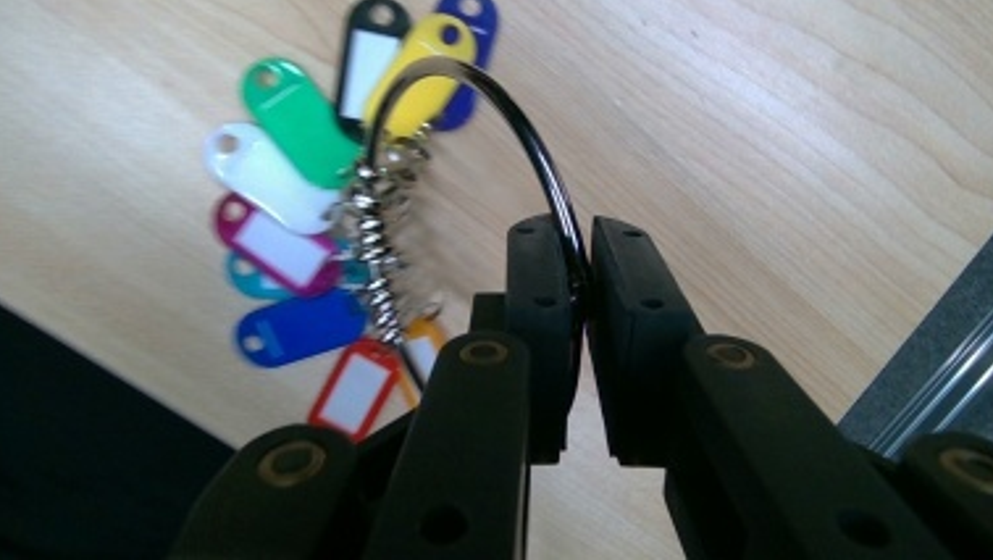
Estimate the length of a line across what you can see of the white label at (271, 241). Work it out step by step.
Physical size: about 2.9 cm
Opposite edges: (244, 223), (316, 271)
Size in the image = sqrt((316 - 244)^2 + (271 - 223)^2) = 87 px
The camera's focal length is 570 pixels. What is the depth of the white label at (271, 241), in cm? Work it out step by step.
Distance = focal length * physical size / size in the image = 570 * 2.9 / 87 = 19.0 cm
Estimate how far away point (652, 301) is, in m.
0.081
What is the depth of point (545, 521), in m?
0.218
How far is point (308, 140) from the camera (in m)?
0.187
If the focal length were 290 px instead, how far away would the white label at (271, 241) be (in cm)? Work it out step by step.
Distance = focal length * physical size / size in the image = 290 * 2.9 / 87 = 9.7 cm
